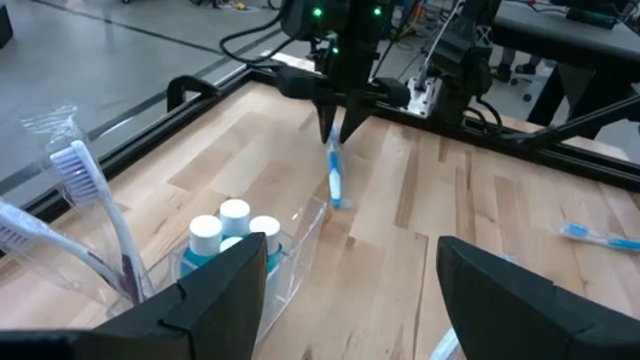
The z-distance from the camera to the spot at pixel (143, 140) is 48.5 centimeters.
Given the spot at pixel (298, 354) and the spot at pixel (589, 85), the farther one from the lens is the spot at pixel (589, 85).
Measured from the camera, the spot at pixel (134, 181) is 44.3 centimeters away.
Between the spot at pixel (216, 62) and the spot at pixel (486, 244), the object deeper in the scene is the spot at pixel (216, 62).
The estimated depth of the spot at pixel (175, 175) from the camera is 46.4 centimeters.
